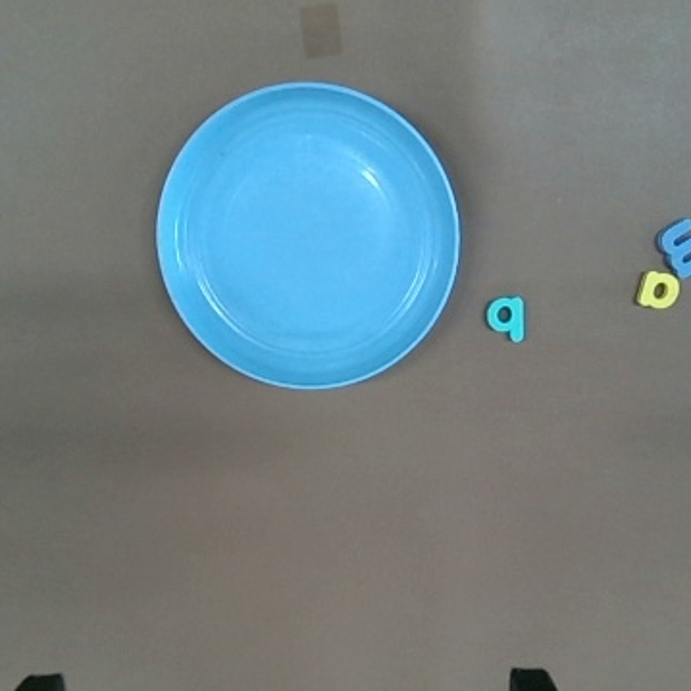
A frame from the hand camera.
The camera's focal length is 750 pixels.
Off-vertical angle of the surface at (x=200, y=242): 68 deg
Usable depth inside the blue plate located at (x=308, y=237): 0.020 m
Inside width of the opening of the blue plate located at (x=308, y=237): 0.187 m
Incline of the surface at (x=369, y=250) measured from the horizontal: 1 deg
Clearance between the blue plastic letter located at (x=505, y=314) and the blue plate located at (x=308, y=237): 0.036 m
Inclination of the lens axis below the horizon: 77 deg
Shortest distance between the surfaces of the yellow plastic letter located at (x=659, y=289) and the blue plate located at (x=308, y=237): 0.131 m
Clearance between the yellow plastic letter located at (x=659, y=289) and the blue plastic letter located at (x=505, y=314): 0.078 m
